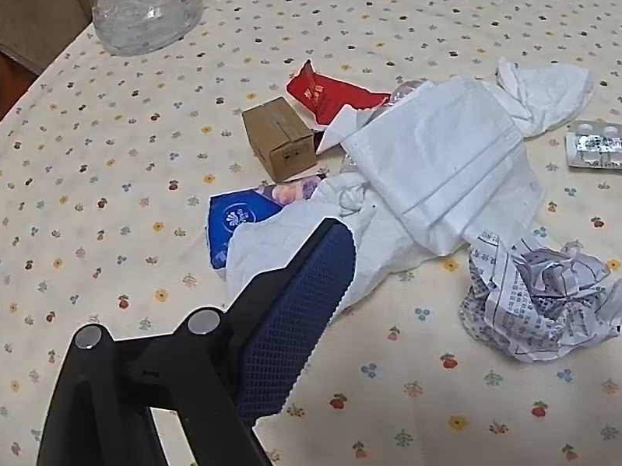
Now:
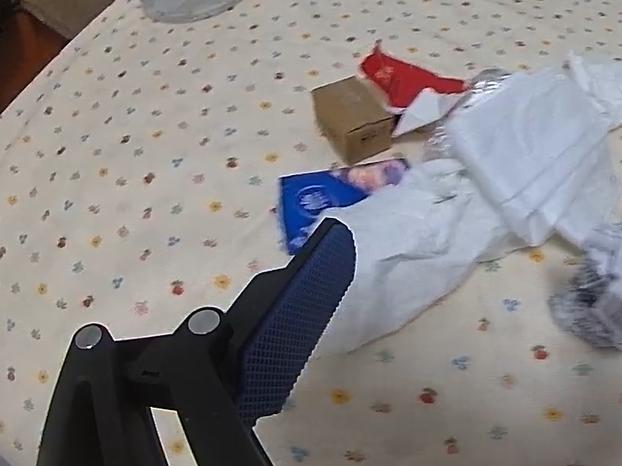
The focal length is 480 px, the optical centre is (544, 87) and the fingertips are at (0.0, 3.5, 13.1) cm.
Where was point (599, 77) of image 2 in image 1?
[528, 82]
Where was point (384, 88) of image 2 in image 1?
[312, 107]
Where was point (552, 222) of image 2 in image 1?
[458, 231]
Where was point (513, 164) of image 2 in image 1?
[413, 175]
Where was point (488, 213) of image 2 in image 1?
[393, 224]
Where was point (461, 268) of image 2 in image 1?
[367, 279]
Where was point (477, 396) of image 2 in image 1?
[386, 403]
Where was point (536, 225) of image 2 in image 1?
[443, 235]
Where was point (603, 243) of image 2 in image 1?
[485, 252]
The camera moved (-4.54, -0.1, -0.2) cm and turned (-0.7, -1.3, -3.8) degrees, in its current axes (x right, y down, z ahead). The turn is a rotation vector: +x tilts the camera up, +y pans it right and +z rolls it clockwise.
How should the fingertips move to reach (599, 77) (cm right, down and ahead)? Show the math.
Same point in image 1: (528, 82)
Lens distortion: small
Without the rotation = (528, 82) rotated by (0.7, 1.3, 3.8) degrees = (539, 75)
Disparity in x = 539 - 599 = -60 px
Pixels from centre = 539 - 544 = -5 px
Depth = (focal length · move right - pixels from centre · move ahead) / disparity = (480 · (-4.54) - (-5) · (-0.2)) / (-60) = (-2179.2 - 1) / (-60) = -2180.2 / (-60) = 36.3 cm
Right of the camera = (x - centre x) · depth / focal length = (599 - 544) · 36.3 / 480 = 4.2 cm
Down from the camera = (y - centre y) · depth / focal length = (77 - 87) · 36.3 / 480 = -0.8 cm
Offset = (right, down, depth) - fingertips = (4.2, -0.8, 36.3) - (0.0, 3.5, 13.1) = (4.2, -4.3, 23.2) cm
Between the fingers? no
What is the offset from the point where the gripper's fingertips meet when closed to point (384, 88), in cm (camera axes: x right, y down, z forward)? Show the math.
Same point in image 1: (312, 107)
Lens distortion: too large to triangulate
Depth ≈ 30.5 cm
Right of the camera ≈ -10.5 cm
Down from the camera ≈ 0.1 cm
Offset = (right, down, depth) - fingertips = (-10.5, 0.1, 30.5) - (0.0, 3.5, 13.1) = (-10.5, -3.4, 17.4) cm
Between the fingers? no
